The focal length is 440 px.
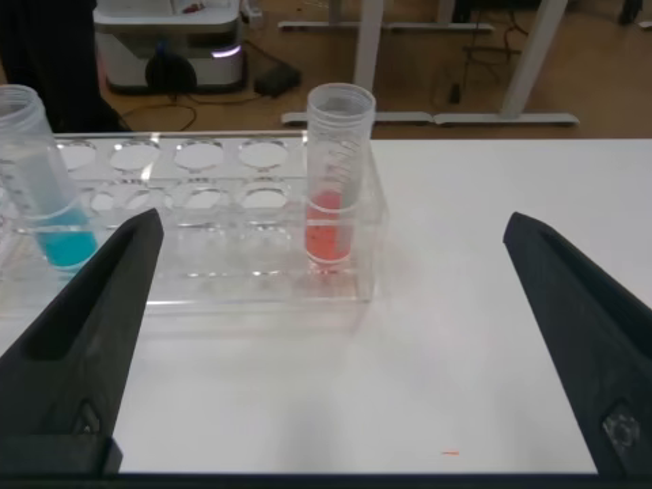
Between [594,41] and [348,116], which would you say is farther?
[594,41]

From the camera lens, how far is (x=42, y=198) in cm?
19.9

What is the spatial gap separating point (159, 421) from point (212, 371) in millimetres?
35

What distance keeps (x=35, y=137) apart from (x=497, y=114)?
1.837m

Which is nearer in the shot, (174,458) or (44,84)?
(174,458)

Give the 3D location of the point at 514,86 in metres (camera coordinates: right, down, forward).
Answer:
(0.705, -0.595, 1.681)

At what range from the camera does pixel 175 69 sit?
67.62 inches

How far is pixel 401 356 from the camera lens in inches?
9.55

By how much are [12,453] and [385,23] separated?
274.6 centimetres

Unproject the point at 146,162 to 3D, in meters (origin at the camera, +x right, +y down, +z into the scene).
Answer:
(-0.100, -0.045, 0.236)

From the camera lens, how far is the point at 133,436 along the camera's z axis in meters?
0.202

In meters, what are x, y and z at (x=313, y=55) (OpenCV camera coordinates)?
(-0.065, -0.930, 2.144)

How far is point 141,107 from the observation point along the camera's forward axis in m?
1.723

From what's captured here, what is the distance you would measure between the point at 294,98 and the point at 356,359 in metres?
1.736

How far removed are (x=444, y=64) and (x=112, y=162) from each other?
2190 millimetres

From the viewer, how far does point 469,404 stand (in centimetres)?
22.7

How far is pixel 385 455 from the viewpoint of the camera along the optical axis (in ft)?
0.677

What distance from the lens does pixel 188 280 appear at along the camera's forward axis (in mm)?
266

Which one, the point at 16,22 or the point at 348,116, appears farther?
the point at 16,22

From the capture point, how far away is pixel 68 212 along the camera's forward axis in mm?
213

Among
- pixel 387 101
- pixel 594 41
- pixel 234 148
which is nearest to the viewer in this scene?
pixel 234 148

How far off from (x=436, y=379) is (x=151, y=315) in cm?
16.2

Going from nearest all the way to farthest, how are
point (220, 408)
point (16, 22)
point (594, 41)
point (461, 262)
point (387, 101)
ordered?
point (220, 408) < point (461, 262) < point (16, 22) < point (387, 101) < point (594, 41)
